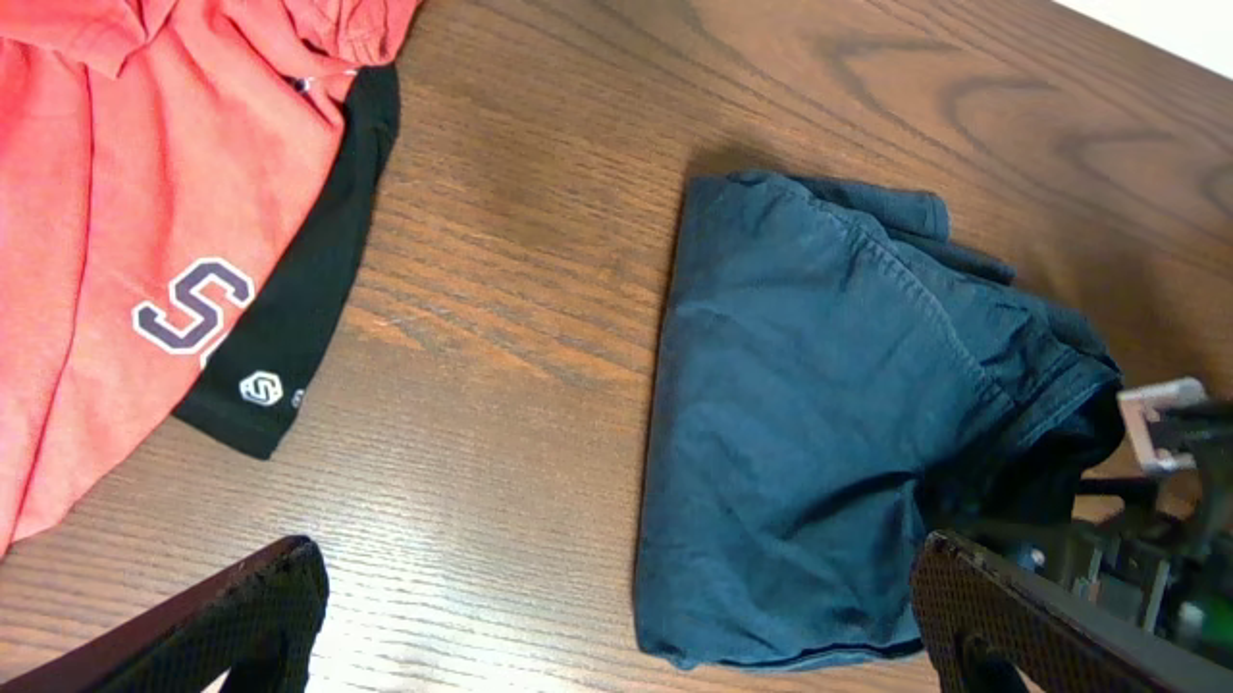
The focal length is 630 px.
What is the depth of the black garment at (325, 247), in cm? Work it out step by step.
Real size ≈ 19.1 cm
Endpoints: (221, 439), (398, 114)
Size in pixels = √((398 - 221)² + (439 - 114)²) = 370 px
Distance from the camera = focal length × real size / size in pixels = 630 × 19.1 / 370 = 32.5 cm
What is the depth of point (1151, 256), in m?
0.47
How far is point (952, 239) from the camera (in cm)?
42.5
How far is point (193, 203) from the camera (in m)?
0.30
